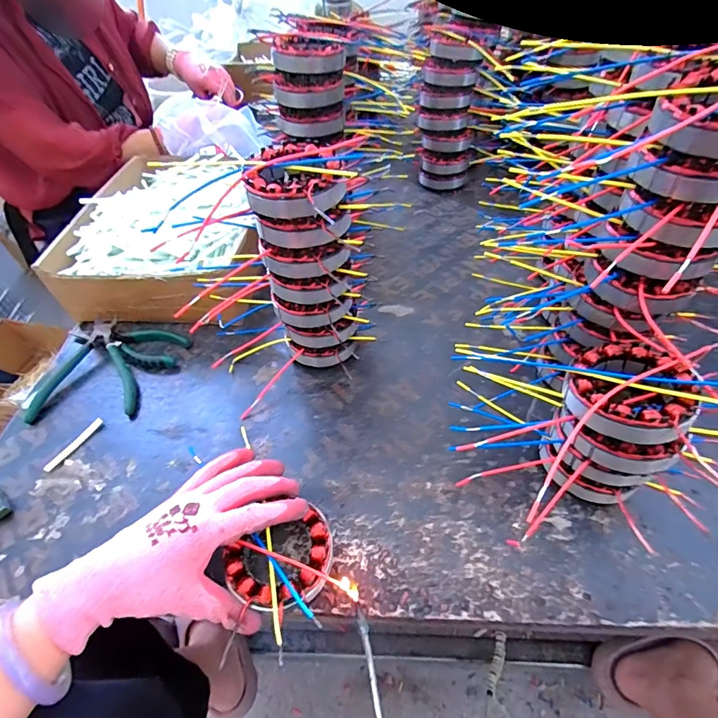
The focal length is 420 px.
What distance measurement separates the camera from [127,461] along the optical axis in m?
0.431

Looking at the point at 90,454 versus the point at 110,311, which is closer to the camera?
the point at 90,454

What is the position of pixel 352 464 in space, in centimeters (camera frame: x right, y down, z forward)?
(-0.7, 10.6, 41.9)

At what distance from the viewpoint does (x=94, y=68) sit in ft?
2.729

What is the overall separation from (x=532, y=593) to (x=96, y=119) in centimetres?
104.8

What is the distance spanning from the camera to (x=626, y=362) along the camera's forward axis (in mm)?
340

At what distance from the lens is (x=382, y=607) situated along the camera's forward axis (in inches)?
13.21

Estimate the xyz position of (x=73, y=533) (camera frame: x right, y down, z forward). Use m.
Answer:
(-0.262, 0.159, 0.384)

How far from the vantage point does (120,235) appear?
526 mm

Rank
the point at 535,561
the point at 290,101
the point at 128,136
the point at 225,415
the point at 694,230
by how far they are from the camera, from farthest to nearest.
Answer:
the point at 128,136 → the point at 290,101 → the point at 225,415 → the point at 535,561 → the point at 694,230

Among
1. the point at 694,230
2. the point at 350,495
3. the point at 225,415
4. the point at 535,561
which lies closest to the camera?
the point at 694,230

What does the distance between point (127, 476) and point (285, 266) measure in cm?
26.3

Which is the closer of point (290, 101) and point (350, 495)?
point (350, 495)

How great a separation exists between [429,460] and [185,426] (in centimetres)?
26.1

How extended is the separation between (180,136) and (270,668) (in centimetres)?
94.2

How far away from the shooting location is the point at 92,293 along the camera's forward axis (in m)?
0.509

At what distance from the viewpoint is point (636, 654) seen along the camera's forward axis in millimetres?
589

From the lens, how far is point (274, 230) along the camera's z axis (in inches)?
14.54

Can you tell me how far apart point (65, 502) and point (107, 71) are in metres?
0.897

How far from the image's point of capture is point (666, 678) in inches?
21.20

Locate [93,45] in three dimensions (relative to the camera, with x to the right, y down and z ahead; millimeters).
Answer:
(-521, -615, 823)

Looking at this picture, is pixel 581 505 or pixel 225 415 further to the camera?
pixel 225 415

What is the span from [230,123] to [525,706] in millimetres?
1069
